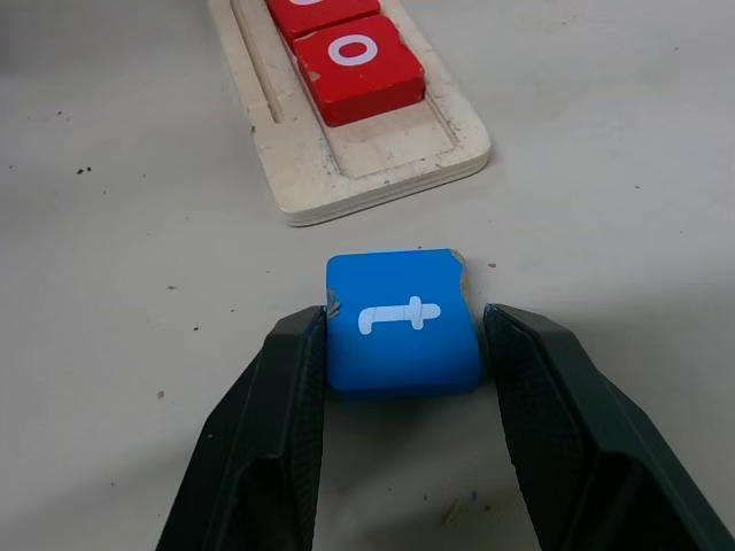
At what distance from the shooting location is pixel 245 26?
6.14 inches

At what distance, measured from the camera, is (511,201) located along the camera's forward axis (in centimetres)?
11.9

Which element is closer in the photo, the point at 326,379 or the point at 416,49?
the point at 326,379

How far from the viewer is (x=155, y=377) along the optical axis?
10.2 centimetres

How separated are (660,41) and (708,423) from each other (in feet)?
0.404

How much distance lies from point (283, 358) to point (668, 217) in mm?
103

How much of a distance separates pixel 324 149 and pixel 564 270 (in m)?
0.070

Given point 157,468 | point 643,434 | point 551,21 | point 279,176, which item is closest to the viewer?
point 643,434

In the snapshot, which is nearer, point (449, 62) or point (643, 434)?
point (643, 434)

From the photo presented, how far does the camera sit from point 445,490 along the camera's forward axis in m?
0.087

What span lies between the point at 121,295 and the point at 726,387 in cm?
13.8

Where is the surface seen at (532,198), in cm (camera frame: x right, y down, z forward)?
(4.5, -2.0, 12.0)

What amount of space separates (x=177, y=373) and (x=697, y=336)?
11.6cm

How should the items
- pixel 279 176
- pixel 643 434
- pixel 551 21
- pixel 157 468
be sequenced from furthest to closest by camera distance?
pixel 551 21
pixel 279 176
pixel 157 468
pixel 643 434

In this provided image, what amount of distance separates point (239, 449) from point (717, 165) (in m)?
0.139

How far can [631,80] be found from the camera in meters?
0.139

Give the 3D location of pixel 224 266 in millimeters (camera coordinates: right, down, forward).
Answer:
(-34, -2, 115)

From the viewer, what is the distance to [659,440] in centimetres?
6.4

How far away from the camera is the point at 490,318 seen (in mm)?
101

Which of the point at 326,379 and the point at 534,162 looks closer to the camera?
the point at 326,379

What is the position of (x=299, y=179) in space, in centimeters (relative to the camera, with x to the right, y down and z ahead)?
(-1.6, -2.5, 12.1)

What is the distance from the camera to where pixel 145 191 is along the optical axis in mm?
128

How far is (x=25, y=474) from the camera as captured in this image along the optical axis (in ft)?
0.307
